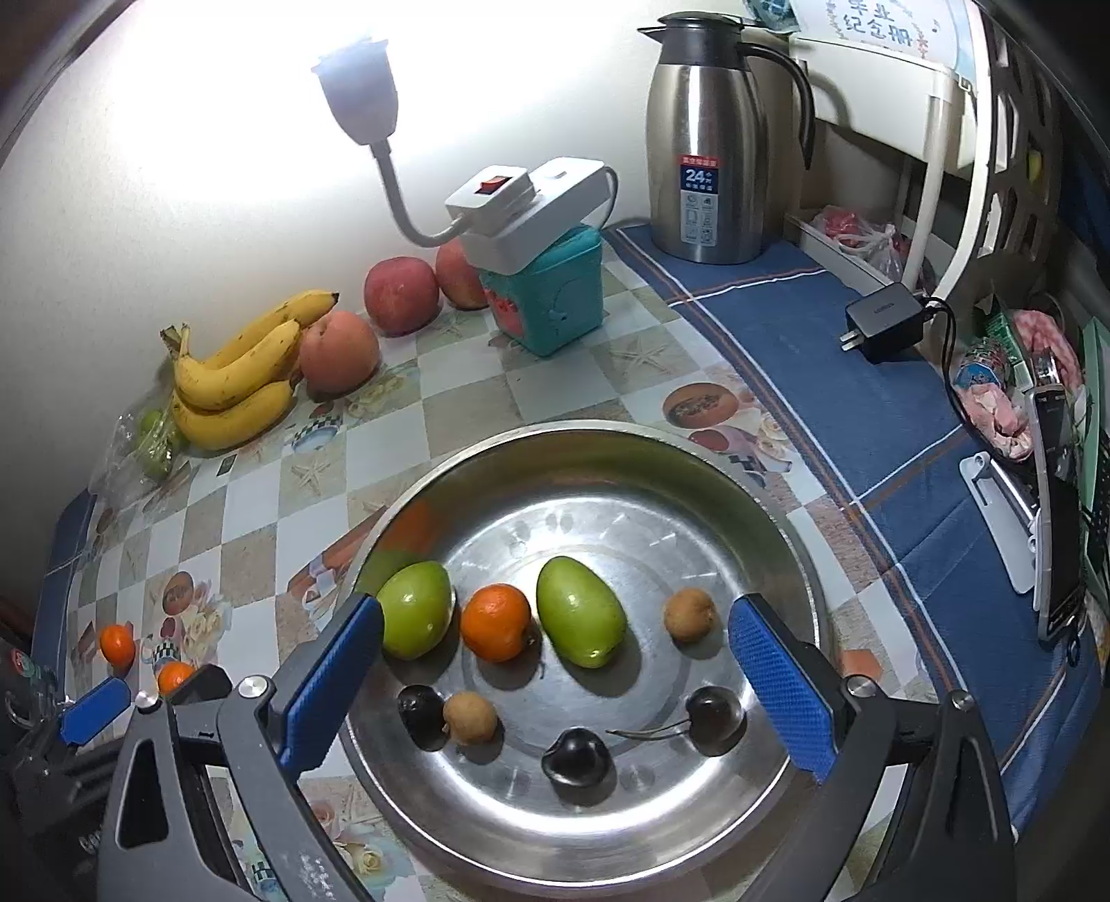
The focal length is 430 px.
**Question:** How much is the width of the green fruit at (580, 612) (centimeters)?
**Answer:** 3cm

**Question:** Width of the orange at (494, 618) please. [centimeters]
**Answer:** 3cm

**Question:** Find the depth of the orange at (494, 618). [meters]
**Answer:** 0.18m

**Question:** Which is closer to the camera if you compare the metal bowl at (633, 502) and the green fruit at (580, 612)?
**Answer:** the green fruit

